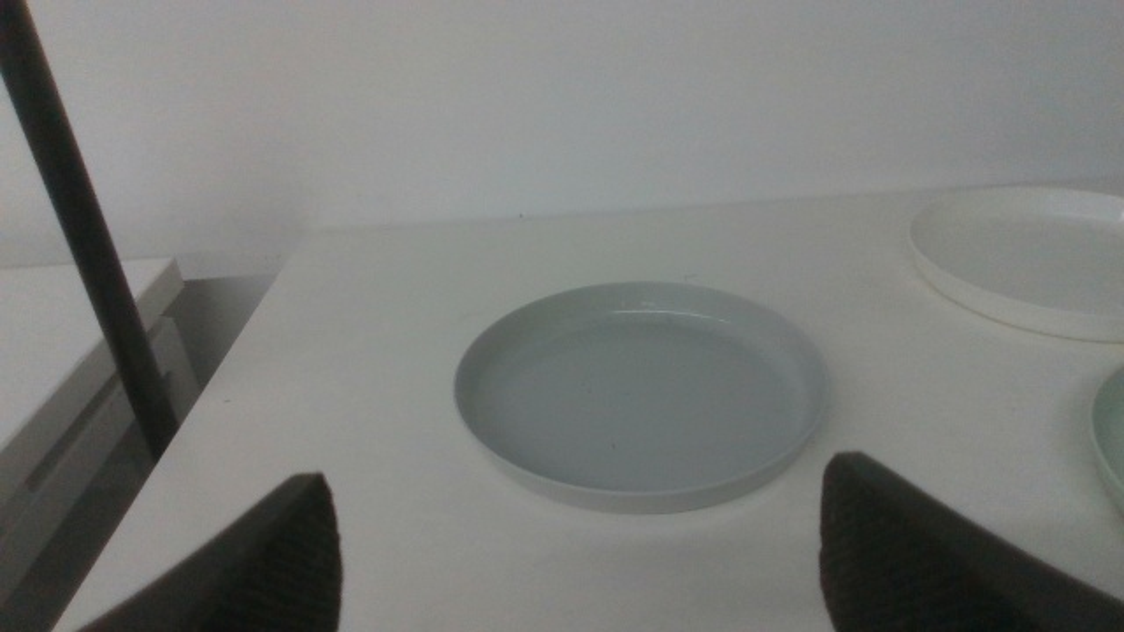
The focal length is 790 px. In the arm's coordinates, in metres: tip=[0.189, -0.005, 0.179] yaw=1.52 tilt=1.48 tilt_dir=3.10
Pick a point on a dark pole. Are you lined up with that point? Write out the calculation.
Dark pole: pixel (32, 93)
Going straight down, the gripper lands: below the image
Gap right in the image ≈ -0.245 m
Gap up in the image ≈ 0.283 m
Image right, in the arm's axes = (cos(yaw), sin(yaw)) = (cos(1.52), sin(1.52)) = (0.051, 0.999)
Image up, in the arm's axes = (-sin(yaw), cos(yaw)) = (-0.999, 0.051)
Move = gap right × image right + gap up × image up = -0.245 × (0.051, 0.999) + 0.283 × (-0.999, 0.051) = (-0.295, -0.230) m
Target = tip + move = (0.189, -0.005) + (-0.295, -0.230) = (-0.106, -0.235) m
Distance to move = √((-0.295)² + (-0.230)²) = 0.374 m
Lined up (within 0.02 m)? 0.374 ≥ 0.02, so no
